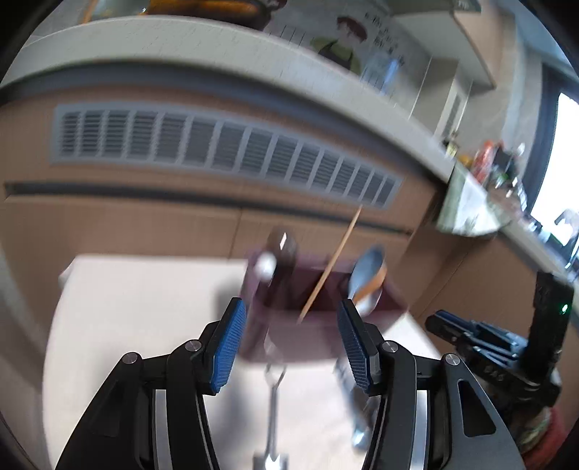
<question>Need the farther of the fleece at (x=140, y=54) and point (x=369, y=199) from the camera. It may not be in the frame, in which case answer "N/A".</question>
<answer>N/A</answer>
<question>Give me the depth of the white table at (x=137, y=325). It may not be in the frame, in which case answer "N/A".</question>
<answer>0.207 meters.</answer>
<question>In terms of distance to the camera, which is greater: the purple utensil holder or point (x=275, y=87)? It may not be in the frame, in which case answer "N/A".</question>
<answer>Point (x=275, y=87).</answer>
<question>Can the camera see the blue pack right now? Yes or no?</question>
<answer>No.</answer>
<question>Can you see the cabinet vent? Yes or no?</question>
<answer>Yes.</answer>
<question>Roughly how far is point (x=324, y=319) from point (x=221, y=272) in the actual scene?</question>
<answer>0.204 meters.</answer>
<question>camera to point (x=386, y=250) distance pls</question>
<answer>0.507 meters.</answer>
